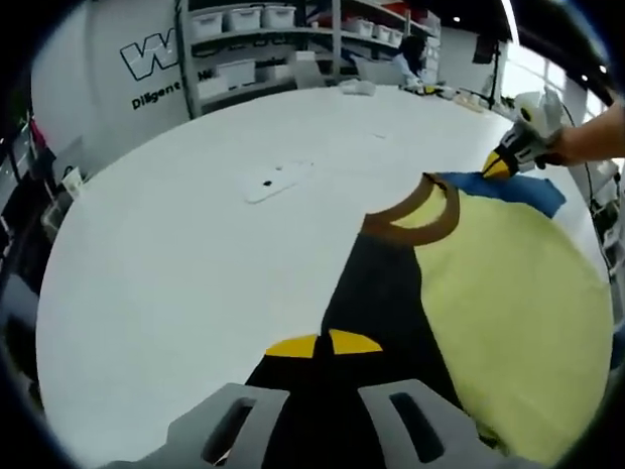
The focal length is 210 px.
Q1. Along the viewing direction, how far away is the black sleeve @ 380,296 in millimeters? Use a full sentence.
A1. The camera is separated from the black sleeve @ 380,296 by 132mm.

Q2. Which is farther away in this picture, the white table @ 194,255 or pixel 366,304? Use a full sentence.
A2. Measured from the camera, the farther of the white table @ 194,255 and pixel 366,304 is the white table @ 194,255.

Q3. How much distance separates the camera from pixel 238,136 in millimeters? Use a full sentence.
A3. The camera is separated from pixel 238,136 by 372mm.

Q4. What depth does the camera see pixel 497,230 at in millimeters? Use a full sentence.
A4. Pixel 497,230 sits 171mm from the camera.

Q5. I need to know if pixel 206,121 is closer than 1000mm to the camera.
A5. yes

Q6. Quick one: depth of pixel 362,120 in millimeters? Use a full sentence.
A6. The camera is separated from pixel 362,120 by 413mm.

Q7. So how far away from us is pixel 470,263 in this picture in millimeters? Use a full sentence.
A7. Measured from the camera, pixel 470,263 is 146mm away.

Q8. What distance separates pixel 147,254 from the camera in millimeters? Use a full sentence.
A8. Looking through the camera, pixel 147,254 is about 174mm away.

